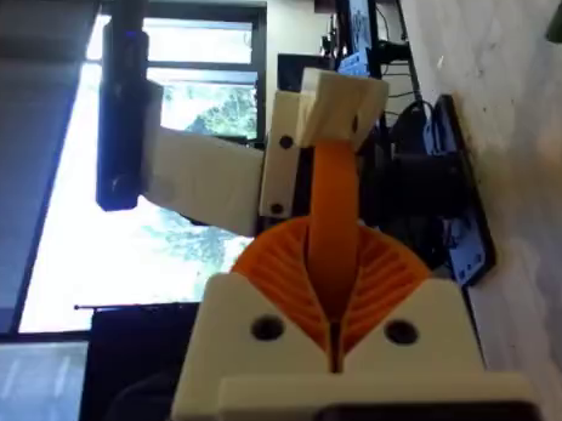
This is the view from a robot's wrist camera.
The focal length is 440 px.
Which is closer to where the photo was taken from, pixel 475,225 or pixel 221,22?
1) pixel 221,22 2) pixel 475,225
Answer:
2)
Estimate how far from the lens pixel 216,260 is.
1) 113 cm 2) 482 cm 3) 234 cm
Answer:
3)
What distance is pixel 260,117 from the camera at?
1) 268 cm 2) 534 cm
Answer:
1)
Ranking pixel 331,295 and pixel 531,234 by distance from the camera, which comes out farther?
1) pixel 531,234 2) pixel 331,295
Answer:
1)
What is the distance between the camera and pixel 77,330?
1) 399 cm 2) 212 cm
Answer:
2)
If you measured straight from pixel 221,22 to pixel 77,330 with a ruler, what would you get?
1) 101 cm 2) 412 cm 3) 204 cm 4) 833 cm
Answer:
3)
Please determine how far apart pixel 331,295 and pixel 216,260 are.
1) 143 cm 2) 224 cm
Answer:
2)
